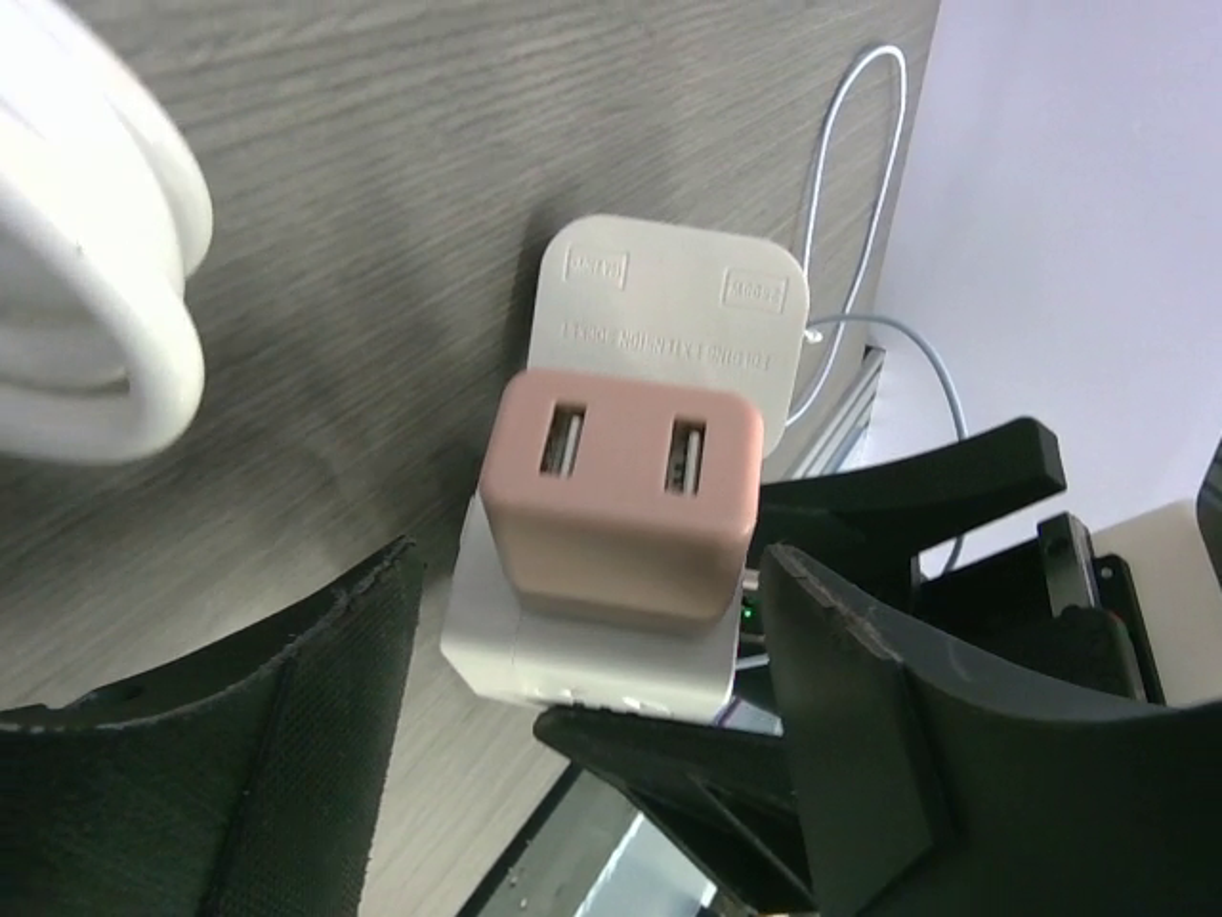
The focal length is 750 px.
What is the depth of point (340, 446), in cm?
15.2
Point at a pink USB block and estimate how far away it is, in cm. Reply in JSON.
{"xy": [617, 482], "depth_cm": 11.0}
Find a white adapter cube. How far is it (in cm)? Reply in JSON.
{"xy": [642, 300], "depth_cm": 17.7}
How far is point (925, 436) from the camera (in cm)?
66.4
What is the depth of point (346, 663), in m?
0.10
